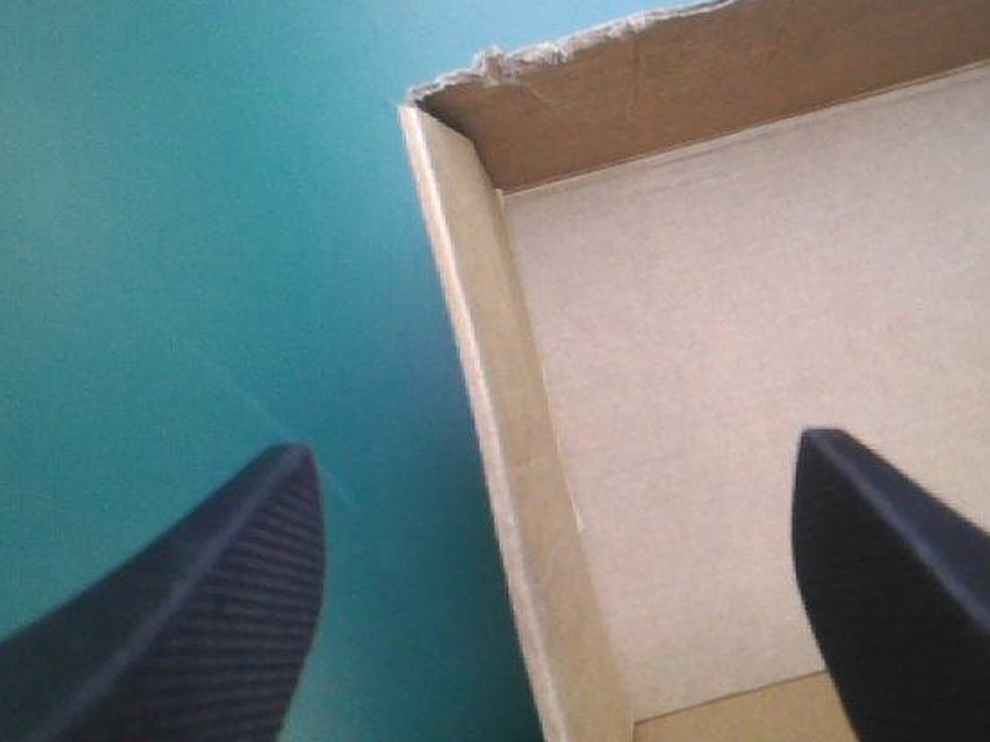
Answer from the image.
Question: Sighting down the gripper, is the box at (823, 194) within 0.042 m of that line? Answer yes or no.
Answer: No.

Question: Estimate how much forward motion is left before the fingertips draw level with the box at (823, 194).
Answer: About 18.3 cm.

